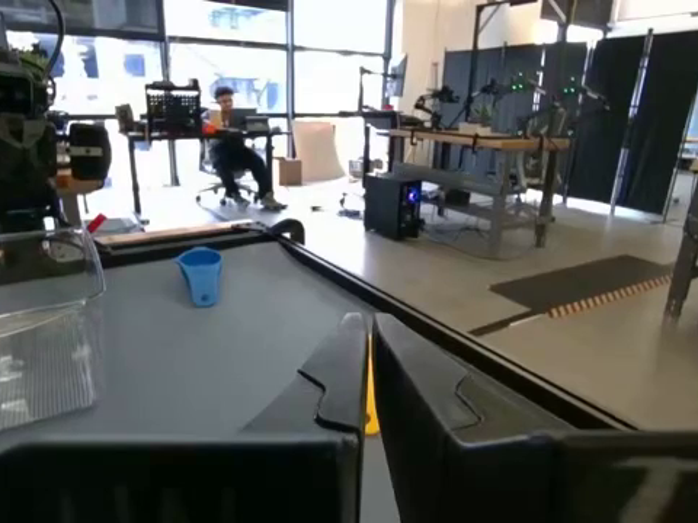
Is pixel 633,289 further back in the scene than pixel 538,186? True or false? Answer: False
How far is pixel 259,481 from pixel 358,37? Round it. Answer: Approx. 5.7 m
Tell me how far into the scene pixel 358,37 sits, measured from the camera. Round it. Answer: Approx. 5.2 m
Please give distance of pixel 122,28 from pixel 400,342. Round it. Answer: Approx. 5.2 m
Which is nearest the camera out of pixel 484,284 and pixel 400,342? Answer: Pixel 400,342
